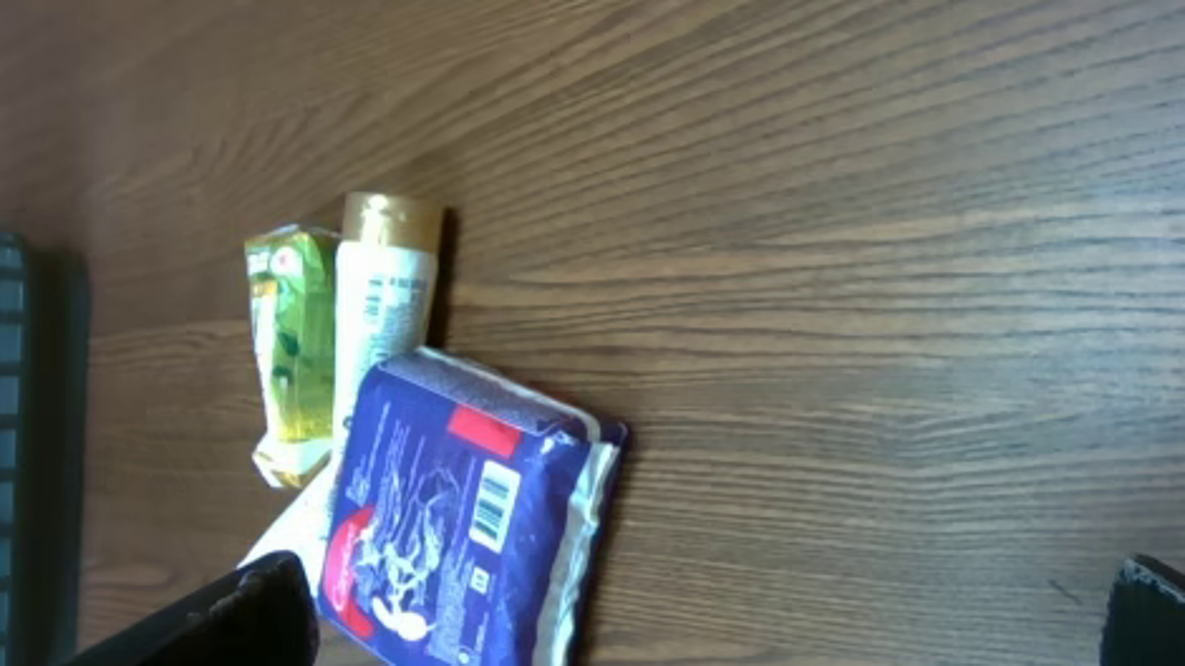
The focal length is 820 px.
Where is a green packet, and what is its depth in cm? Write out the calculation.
Pixel: (288, 253)
Opposite edges: (291, 225), (291, 485)
Size in the image = 485 - 225 = 260 px
Physical size ≈ 13.5 cm
Depth = focal length * physical size / size in the image = 820 * 13.5 / 260 = 42.6 cm
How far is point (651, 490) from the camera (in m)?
0.356
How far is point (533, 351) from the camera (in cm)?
39.6
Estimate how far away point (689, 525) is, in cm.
34.6
